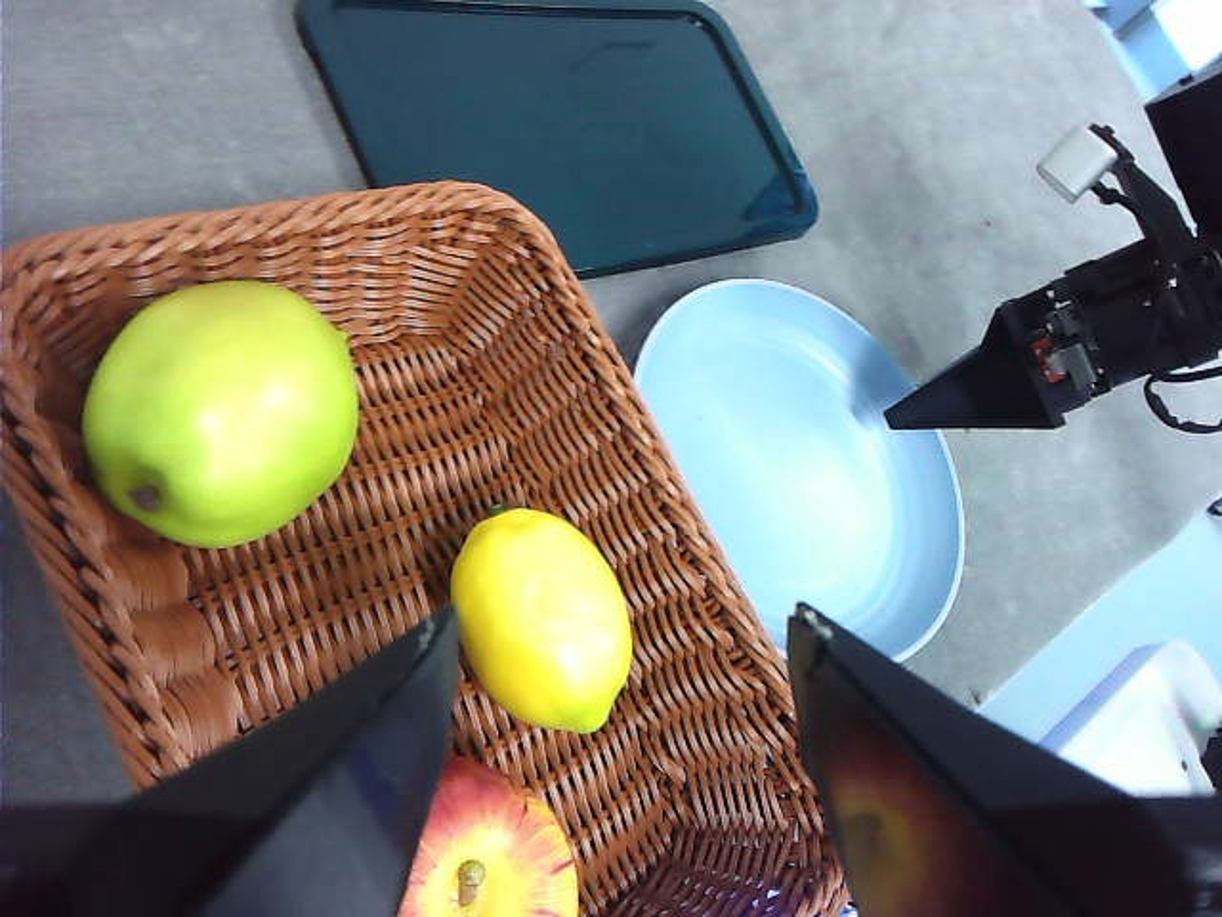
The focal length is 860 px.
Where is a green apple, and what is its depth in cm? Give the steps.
Location: (220, 411)
Endpoints: (153, 530), (295, 293)
Size in pixels = sqrt((295 - 153)^2 + (530 - 293)^2) = 276 px
Physical size: about 8.2 cm
Distance = focal length * physical size / size in pixels = 860 * 8.2 / 276 = 25.6 cm
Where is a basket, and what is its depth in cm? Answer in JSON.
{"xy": [631, 478], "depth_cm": 33.3}
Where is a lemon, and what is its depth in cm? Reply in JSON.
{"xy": [545, 618], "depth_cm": 27.7}
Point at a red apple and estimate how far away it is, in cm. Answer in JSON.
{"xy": [485, 841], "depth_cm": 23.4}
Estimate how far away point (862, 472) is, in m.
0.47
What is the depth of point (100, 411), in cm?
23.9
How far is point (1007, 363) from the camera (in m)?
0.41
